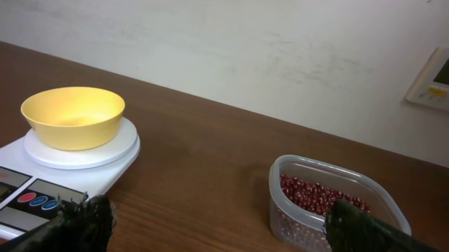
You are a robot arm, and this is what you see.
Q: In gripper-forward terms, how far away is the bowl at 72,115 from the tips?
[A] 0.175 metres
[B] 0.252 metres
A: [B] 0.252 metres
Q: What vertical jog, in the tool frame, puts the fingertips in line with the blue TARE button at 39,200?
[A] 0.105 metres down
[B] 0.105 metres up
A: [A] 0.105 metres down
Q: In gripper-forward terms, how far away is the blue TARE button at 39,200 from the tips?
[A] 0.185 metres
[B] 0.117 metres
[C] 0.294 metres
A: [B] 0.117 metres
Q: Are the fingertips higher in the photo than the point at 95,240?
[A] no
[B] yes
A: [B] yes
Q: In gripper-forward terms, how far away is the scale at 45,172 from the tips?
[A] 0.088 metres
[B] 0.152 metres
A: [B] 0.152 metres
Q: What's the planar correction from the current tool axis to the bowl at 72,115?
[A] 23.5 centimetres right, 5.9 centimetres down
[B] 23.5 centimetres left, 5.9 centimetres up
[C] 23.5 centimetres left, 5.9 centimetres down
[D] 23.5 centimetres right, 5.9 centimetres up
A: [C] 23.5 centimetres left, 5.9 centimetres down
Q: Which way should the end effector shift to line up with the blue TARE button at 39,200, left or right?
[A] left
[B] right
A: [A] left
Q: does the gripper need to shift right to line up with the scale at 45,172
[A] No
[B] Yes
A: [A] No
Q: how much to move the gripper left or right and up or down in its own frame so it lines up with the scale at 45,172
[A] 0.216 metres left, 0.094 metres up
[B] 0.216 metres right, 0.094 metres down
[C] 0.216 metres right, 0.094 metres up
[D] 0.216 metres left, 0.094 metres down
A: [D] 0.216 metres left, 0.094 metres down
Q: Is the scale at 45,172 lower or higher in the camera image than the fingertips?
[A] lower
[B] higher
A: [B] higher
